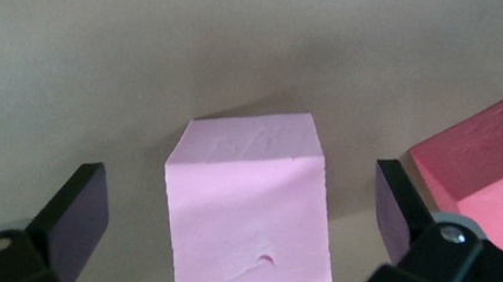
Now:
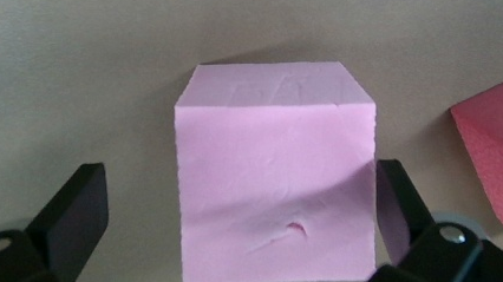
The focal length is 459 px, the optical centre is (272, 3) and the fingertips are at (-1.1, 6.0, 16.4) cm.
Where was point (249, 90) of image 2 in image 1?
[227, 145]
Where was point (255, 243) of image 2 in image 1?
[234, 273]
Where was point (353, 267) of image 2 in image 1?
out of view
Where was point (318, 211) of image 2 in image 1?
[283, 245]
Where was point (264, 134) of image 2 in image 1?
[237, 183]
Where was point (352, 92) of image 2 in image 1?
[309, 146]
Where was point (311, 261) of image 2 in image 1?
out of view
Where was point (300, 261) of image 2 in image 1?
out of view
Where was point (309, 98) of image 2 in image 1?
[273, 153]
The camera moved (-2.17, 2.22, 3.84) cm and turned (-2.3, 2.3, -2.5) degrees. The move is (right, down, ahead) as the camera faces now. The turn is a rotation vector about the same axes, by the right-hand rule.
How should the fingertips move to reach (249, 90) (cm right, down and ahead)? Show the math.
Same point in image 1: (227, 145)
Lens distortion: small
Corrected for the turn = (227, 145) rotated by (2.3, -2.3, 2.5) degrees = (203, 123)
Disparity in x = 203 − 249 = -46 px
Pixels from centre = 203 − 272 = -69 px
Depth = (focal length × move right − pixels from centre × move ahead) ÷ disparity = (459 × (-2.17) − (-69) × 3.84) ÷ (-46) = (-996.03 − (-264.96)) ÷ (-46) = -731.07 ÷ (-46) = 15.9 cm
Right of the camera = (x − centre x) × depth ÷ focal length = (249 − 272) × 15.9 ÷ 459 = -0.8 cm
Down from the camera = (y − centre y) × depth ÷ focal length = (90 − 3) × 15.9 ÷ 459 = 3.0 cm
Offset = (right, down, depth) − fingertips = (-0.8, 3.0, 15.9) − (-1.1, 6.0, 16.4) = (0.3, -3.0, -0.5) cm
Is that point where the fingertips would close? no
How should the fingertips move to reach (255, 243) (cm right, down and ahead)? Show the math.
Same point in image 1: (234, 273)
Lens distortion: small
Corrected for the turn = (234, 273) rotated by (2.3, -2.3, 2.5) degrees = (205, 248)
Disparity in x = 205 − 255 = -50 px
Pixels from centre = 205 − 272 = -67 px
Depth = (focal length × move right − pixels from centre × move ahead) ÷ disparity = (459 × (-2.17) − (-67) × 3.84) ÷ (-50) = (-996.03 − (-257.28)) ÷ (-50) = -738.75 ÷ (-50) = 14.8 cm
Right of the camera = (x − centre x) × depth ÷ focal length = (255 − 272) × 14.8 ÷ 459 = -0.5 cm
Down from the camera = (y − centre y) × depth ÷ focal length = (243 − 3) × 14.8 ÷ 459 = 7.7 cm
Offset = (right, down, depth) − fingertips = (-0.5, 7.7, 14.8) − (-1.1, 6.0, 16.4) = (0.6, 1.7, -1.6) cm
Is that point where the fingertips would close? maybe
